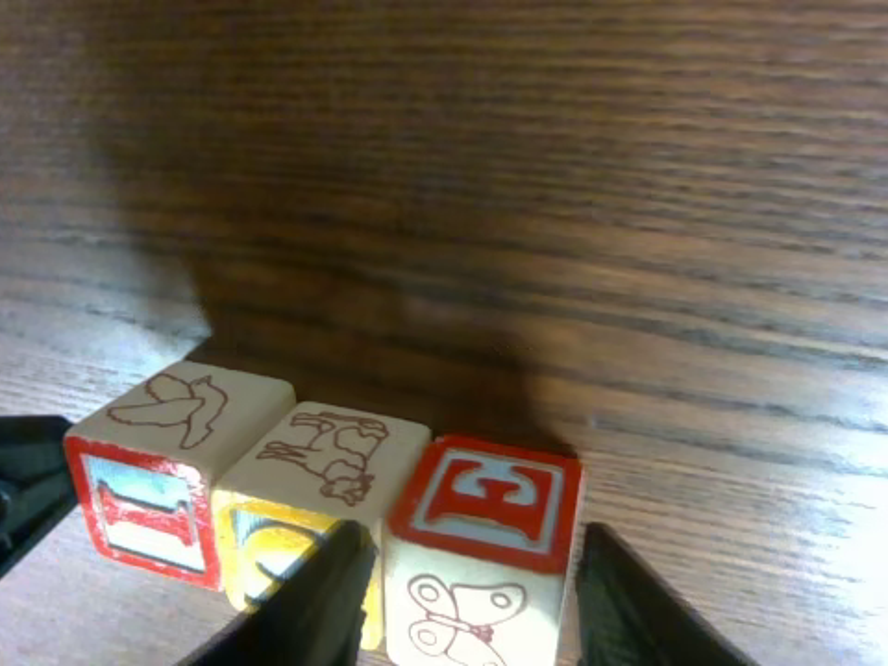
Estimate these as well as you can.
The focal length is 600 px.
- Taking horizontal pixel position as a number rising toward the right, does the red-bordered block at pixel (x=487, y=502) score lower than the butterfly block at pixel (x=163, y=441)? Answer in JSON.
- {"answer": "no"}
- Answer false or true: the red-bordered block at pixel (x=487, y=502) is to the right of the butterfly block at pixel (x=163, y=441). Answer in JSON.
- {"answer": "true"}
